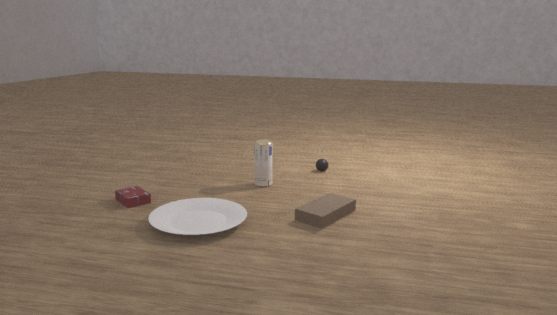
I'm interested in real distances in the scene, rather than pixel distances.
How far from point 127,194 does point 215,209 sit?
0.241 meters

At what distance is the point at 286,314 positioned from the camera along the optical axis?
0.756 meters

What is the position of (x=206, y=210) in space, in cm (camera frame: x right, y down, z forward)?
(-18.2, 13.5, 117.6)

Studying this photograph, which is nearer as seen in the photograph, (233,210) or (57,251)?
(57,251)

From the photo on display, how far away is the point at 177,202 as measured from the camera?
119.2cm

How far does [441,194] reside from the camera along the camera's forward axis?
52.44 inches

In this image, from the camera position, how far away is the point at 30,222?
1100 millimetres

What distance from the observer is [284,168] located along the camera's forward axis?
1570 mm

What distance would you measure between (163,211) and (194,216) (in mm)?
75

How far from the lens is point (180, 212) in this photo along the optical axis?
115.8 cm

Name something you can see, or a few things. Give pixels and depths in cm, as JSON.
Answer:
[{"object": "box", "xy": [325, 210], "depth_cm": 112.0}, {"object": "plate", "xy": [198, 216], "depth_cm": 114.2}, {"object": "ball", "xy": [322, 165], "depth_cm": 151.5}, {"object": "can", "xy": [263, 163], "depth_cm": 135.0}]

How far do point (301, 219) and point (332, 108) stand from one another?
179.2 centimetres

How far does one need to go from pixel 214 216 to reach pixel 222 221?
0.040m

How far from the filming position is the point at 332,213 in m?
1.111

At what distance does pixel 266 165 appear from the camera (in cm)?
135.4

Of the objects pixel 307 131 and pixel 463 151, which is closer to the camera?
pixel 463 151

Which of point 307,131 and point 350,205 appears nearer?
point 350,205

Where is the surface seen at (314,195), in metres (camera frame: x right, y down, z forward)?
(0.101, 0.107, 1.313)
